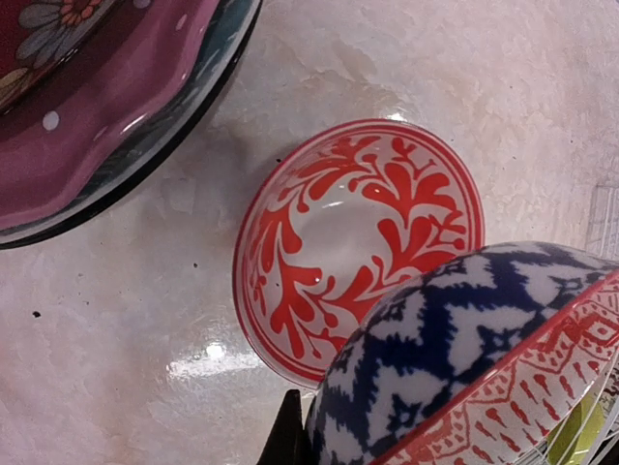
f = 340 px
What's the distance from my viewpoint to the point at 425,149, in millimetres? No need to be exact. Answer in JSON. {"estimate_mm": 132}
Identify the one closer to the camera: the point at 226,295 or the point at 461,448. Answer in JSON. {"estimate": "point at 461,448"}
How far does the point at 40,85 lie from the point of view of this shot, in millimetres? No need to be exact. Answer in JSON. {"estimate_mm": 70}
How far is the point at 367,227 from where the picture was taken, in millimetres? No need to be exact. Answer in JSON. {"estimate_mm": 174}
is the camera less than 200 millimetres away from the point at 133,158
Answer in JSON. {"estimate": true}
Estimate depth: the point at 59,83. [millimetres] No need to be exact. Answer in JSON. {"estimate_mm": 81}
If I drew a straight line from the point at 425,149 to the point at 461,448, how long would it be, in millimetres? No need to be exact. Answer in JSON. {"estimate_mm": 127}
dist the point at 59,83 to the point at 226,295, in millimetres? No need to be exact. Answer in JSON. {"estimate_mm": 128}
